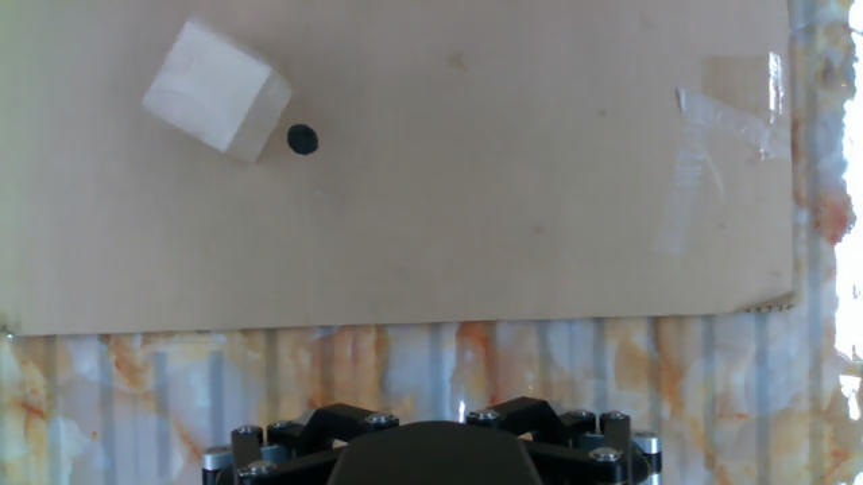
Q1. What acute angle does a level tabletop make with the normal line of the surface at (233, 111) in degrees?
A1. 87 degrees

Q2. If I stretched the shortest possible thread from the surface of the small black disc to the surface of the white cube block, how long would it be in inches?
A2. 0.4 inches

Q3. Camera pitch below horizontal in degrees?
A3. 88 degrees

